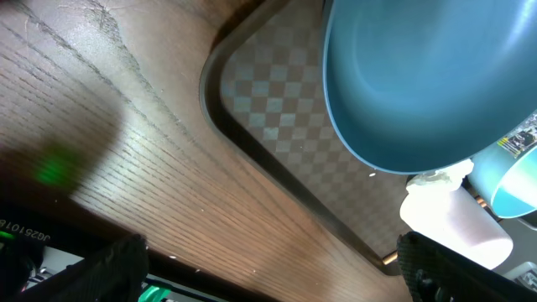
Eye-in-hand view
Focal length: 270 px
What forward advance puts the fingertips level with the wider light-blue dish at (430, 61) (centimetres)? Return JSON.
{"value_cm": 15.7}

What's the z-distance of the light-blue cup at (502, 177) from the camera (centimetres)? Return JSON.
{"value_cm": 25.5}

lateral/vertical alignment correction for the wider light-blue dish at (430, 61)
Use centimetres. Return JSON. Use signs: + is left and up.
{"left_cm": -12.9, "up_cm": 4.2}

